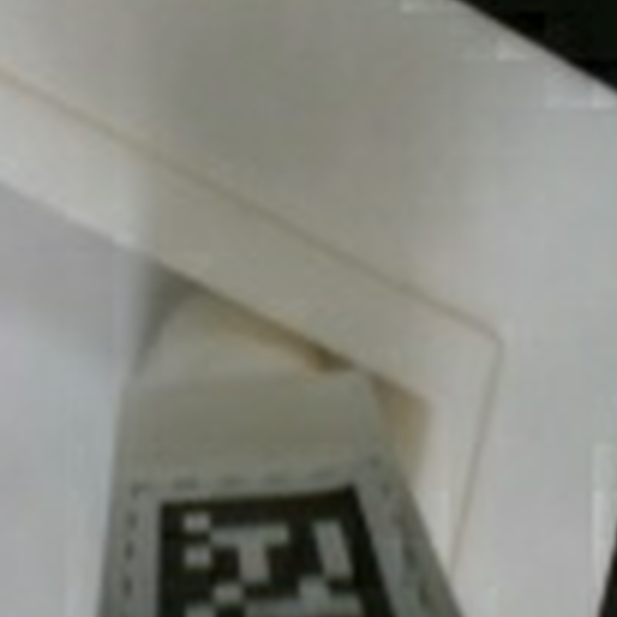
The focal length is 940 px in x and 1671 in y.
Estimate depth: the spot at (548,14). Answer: Roughly 15.1 centimeters.
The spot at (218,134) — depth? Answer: Roughly 11.8 centimeters.
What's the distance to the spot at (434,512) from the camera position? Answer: Roughly 13.0 centimeters.
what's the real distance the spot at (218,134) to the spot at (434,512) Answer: Roughly 4.1 centimeters.
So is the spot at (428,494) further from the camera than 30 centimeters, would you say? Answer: No.
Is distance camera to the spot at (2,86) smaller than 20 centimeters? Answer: Yes.
